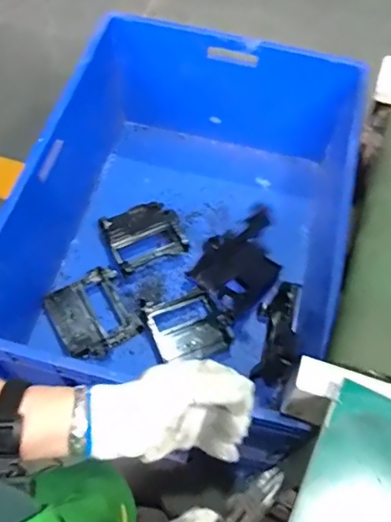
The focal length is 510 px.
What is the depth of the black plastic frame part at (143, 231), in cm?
125.6
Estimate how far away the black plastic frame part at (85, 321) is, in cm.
114.7
